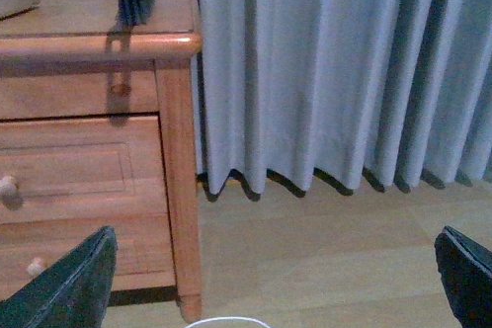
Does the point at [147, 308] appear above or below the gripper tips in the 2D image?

below

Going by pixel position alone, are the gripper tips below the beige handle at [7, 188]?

yes

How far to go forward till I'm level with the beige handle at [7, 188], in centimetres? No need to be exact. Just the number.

29

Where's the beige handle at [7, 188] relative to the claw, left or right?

left

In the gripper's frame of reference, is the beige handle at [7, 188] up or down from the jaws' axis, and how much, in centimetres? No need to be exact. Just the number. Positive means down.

19

